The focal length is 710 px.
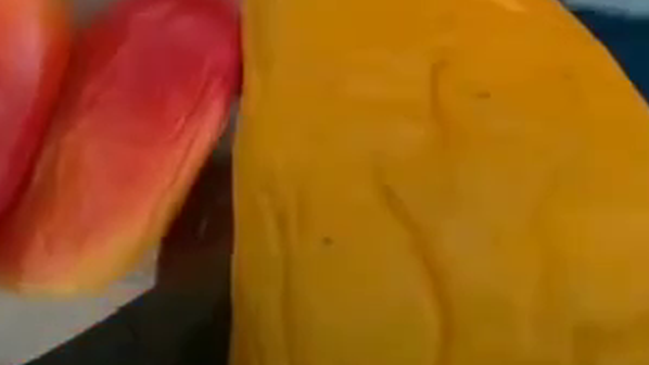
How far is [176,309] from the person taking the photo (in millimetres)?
78

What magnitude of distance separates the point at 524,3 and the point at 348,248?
0.038m

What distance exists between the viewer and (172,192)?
23.1 cm

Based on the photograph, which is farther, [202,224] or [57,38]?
[202,224]

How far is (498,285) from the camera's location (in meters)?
0.070

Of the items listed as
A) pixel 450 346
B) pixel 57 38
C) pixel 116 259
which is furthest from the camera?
pixel 116 259

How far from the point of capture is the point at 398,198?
0.074 metres

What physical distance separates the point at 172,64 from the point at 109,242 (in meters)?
0.059

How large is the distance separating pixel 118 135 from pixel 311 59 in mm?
149

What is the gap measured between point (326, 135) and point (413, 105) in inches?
0.40

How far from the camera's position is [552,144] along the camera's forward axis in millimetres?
75

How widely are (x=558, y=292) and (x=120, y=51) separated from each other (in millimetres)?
175

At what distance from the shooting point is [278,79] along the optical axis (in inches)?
3.22

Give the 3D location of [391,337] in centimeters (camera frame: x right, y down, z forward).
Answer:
(0.7, 1.5, 7.0)

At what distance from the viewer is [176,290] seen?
3.24 inches

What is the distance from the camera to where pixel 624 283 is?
69 mm

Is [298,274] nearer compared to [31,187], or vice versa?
[298,274]

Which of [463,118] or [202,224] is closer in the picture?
[463,118]

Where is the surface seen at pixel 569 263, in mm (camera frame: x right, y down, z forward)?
(25, 8, 70)

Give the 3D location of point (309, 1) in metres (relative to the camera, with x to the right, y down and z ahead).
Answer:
(-0.002, -0.022, 0.086)

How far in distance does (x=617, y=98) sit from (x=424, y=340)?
36 mm

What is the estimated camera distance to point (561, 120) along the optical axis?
7.6cm

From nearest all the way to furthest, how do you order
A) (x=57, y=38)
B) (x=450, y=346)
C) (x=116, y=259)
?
(x=450, y=346)
(x=57, y=38)
(x=116, y=259)
